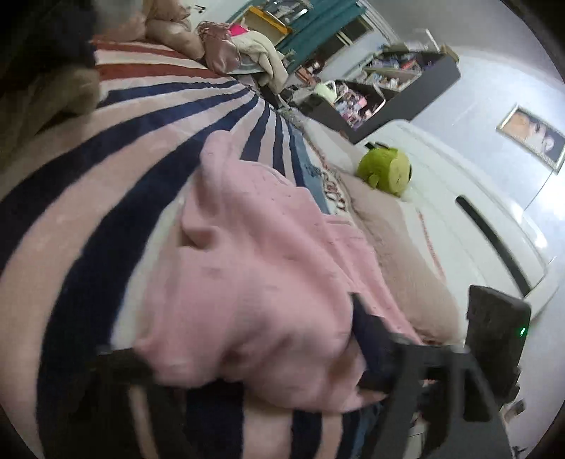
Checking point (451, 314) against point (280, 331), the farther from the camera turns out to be point (451, 314).
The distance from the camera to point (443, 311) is 13.9 inches.
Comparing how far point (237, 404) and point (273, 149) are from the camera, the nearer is point (237, 404).
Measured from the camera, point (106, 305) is 2.8 inches away.
